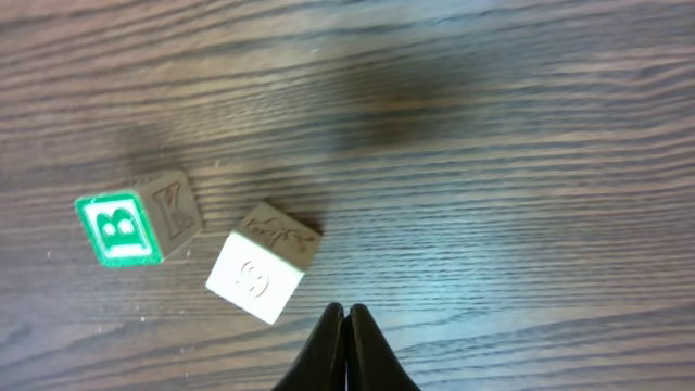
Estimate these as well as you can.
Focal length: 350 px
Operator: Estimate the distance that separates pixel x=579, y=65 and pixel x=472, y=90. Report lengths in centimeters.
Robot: 3.4 centimeters.
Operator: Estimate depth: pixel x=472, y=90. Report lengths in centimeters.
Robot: 12.2 centimeters.
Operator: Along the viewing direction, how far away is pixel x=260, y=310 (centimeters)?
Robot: 13.2 centimeters.
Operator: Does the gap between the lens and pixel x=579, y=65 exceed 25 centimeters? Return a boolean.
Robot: False
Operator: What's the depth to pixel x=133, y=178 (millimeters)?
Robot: 159 millimeters.
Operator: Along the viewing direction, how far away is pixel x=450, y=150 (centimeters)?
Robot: 13.1 centimeters.
